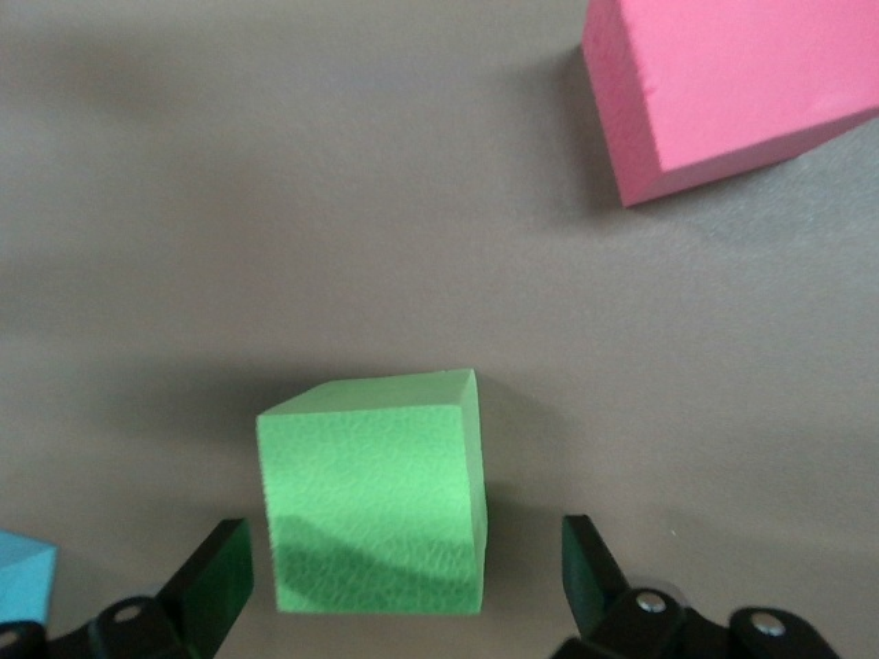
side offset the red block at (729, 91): Right: 0.078 m
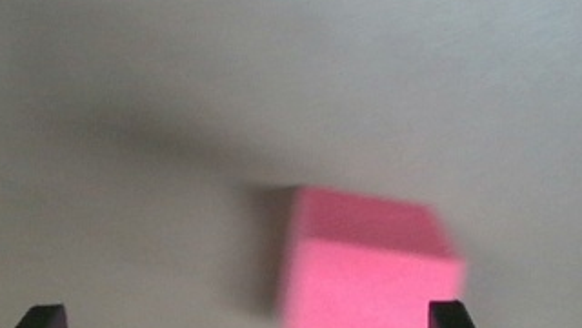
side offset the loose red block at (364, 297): Right: 0.036 m
